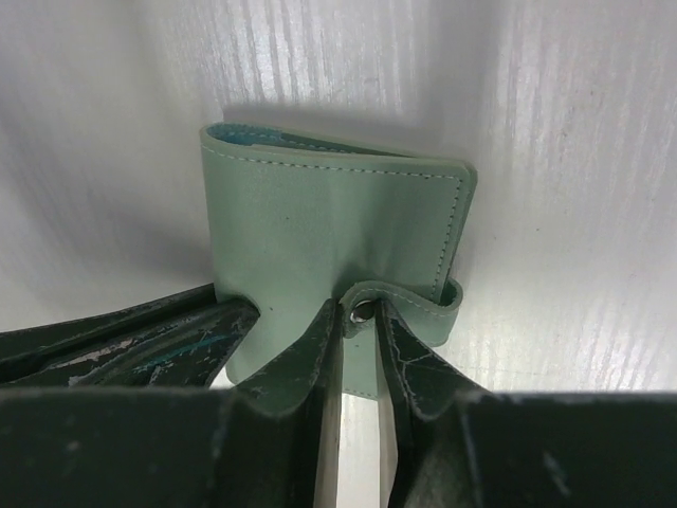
Q: How far is pixel <560, 374> from me, looking through this camera? (Unit: cm)
A: 17.3 centimeters
Q: What distance separates pixel <381, 307> from the camera? (Unit: cm)
A: 13.4 centimeters
Q: Would pixel <243, 202> be farther from the viewpoint than pixel <578, 377>?
A: nope
Q: Does pixel <583, 229> sit beyond the 6 centimeters mark from the camera?
A: yep
Q: Please report the distance between the lens and pixel <623, 269>. (Unit: cm)
A: 14.1 centimeters
Q: Distance of pixel <229, 296> from the lens? (Unit: cm)
A: 16.0 centimeters
Q: Can you estimate how far pixel <560, 374> is from pixel <243, 202>? (Unit: cm)
A: 13.5 centimeters
